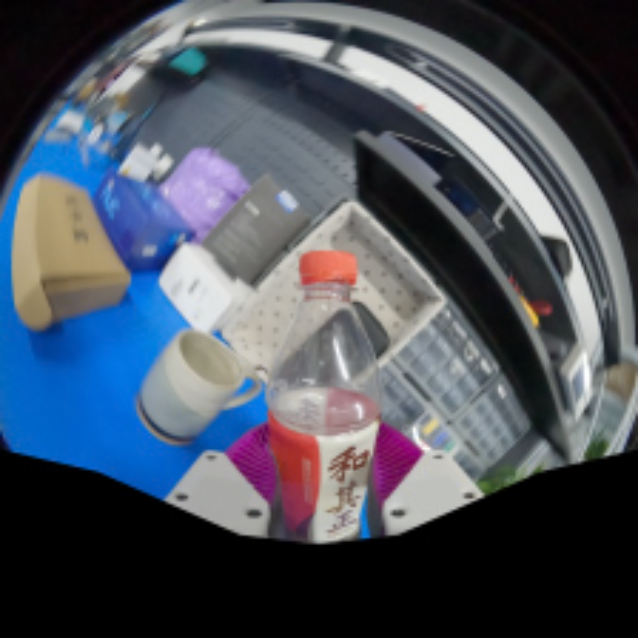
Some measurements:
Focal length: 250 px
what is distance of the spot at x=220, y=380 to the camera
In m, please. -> 0.236 m
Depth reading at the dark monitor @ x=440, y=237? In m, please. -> 0.447 m
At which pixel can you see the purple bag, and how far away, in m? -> x=203, y=189, 0.437 m
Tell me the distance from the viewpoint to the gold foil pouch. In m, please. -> can't see any gold foil pouch
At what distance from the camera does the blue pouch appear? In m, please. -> 0.276 m
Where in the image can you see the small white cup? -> x=183, y=391
